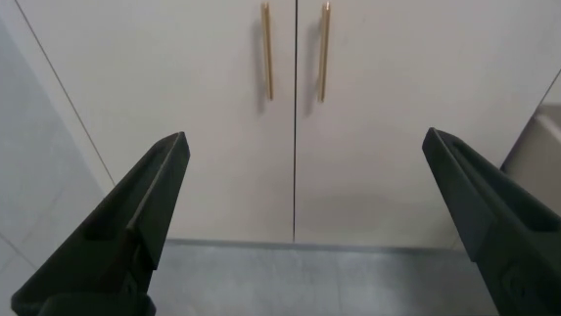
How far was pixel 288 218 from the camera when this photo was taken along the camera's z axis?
2.377 feet

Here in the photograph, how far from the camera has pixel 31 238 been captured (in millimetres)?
529

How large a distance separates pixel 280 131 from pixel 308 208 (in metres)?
0.223

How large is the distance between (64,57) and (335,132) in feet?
1.489

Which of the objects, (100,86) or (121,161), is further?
(121,161)

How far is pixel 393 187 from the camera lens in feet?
2.075

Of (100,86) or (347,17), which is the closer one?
(347,17)

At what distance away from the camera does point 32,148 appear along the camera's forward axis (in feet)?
1.705

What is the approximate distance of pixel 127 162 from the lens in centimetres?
63.4

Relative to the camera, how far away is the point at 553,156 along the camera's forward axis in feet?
1.547

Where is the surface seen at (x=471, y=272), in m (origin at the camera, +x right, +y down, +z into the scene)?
(0.521, 0.313, 0.841)

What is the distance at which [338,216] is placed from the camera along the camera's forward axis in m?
0.710

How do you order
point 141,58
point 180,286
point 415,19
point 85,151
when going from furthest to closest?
point 180,286, point 85,151, point 141,58, point 415,19

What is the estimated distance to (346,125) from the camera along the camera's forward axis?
53.8 cm

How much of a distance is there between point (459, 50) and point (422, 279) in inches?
24.86

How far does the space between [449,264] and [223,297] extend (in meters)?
0.620

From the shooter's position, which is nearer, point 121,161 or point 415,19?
point 415,19

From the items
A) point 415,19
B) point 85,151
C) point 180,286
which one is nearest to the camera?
point 415,19

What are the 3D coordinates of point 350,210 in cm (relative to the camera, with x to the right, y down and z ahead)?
(15.5, 11.8, 69.4)

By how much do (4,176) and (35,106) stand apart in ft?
0.409

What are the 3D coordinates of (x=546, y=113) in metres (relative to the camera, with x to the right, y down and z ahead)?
(0.436, -0.072, 0.499)

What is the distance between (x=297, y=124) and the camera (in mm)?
543

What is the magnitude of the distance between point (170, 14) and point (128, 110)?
7.82 inches
